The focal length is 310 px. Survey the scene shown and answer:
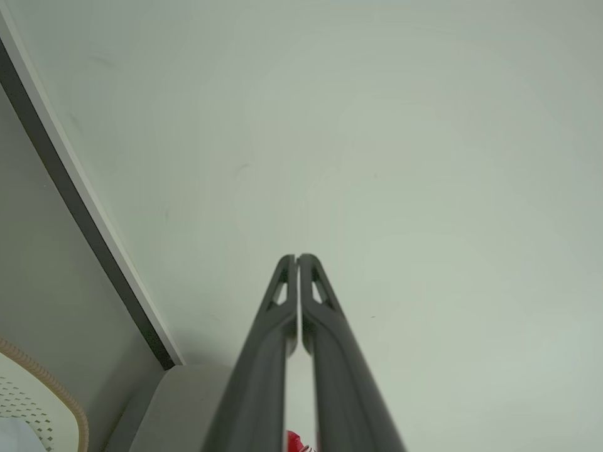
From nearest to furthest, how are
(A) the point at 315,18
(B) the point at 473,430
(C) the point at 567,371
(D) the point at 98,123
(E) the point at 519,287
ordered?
(A) the point at 315,18 → (D) the point at 98,123 → (E) the point at 519,287 → (C) the point at 567,371 → (B) the point at 473,430

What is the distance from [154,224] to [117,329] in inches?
11.39

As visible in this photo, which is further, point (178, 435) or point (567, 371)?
point (567, 371)

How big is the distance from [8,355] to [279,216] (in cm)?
43.9

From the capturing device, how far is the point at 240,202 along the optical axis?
587 millimetres

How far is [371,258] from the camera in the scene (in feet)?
2.110

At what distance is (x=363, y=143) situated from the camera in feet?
1.739

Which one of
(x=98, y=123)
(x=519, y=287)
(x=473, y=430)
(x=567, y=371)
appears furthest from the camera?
(x=473, y=430)

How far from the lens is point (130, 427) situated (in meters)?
0.592

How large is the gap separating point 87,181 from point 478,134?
28.16 inches

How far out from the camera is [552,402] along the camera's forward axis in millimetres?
844

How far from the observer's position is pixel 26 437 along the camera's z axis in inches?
14.97

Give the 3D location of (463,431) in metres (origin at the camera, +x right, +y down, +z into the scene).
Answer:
(0.515, 0.652, 0.932)

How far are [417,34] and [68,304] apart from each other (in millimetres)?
770

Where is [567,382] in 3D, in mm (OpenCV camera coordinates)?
(723, 425, 800)

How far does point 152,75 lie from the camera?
48.4 cm

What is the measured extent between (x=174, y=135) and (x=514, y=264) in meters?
0.715

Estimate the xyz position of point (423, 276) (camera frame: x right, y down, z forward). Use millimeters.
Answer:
(262, 109, 660)

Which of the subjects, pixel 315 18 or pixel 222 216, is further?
pixel 222 216

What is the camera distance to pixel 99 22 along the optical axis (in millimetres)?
449

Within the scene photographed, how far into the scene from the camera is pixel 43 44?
0.462 metres

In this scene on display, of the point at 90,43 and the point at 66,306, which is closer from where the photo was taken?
the point at 90,43

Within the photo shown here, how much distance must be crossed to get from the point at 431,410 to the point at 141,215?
0.959m
